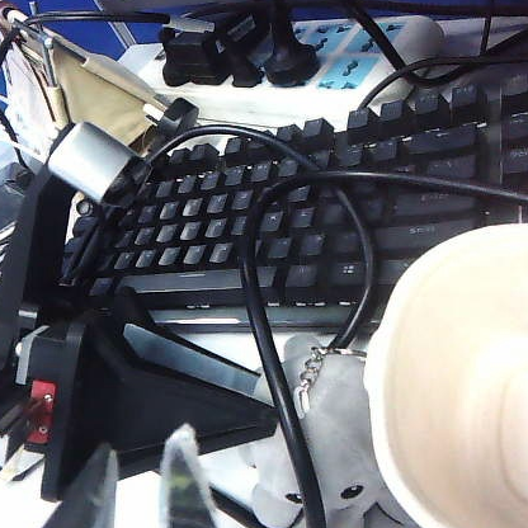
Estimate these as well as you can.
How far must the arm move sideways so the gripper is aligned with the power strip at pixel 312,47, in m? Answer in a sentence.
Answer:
The left/right gap between the gripper fingers and the power strip at pixel 312,47 measures 0.089 meters to the right.
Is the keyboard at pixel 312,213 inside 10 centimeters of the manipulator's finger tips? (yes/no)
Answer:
no
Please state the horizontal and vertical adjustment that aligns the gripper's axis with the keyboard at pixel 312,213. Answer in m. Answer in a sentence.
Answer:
The sideways and vertical offset from the gripper's axis to the keyboard at pixel 312,213 is 0.071 meters to the right and 0.079 meters down.
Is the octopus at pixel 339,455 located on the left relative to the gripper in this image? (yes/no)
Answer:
no
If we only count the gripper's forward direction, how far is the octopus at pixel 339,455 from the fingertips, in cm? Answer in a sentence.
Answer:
Along where the gripper points, the separation between its tips and the octopus at pixel 339,455 is 8.0 centimeters.
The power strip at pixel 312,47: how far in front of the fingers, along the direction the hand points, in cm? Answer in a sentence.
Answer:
The axial distance from the jaws to the power strip at pixel 312,47 is 36.5 centimeters.
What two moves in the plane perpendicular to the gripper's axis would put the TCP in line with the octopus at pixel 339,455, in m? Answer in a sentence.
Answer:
In the gripper frame, pointing the fingers straight at the octopus at pixel 339,455 calls for a shift of 0.063 meters to the right and 0.106 meters down.
